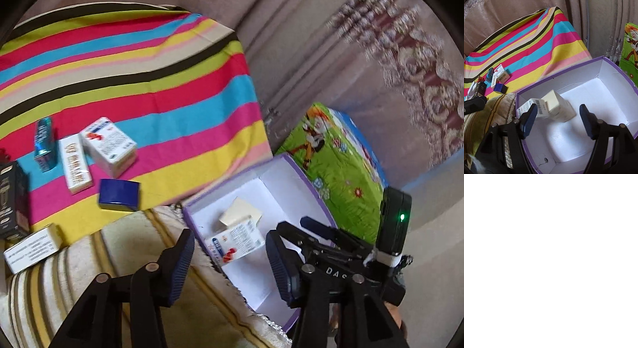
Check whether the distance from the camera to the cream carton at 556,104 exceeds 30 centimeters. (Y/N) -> N
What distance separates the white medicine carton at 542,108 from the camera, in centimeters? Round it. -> 16
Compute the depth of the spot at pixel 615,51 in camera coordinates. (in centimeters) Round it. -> 67
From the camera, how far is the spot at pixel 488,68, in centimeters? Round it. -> 39
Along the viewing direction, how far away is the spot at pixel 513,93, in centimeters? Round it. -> 23
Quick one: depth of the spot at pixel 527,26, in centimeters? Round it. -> 50
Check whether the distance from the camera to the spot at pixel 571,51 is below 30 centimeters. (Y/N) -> Y
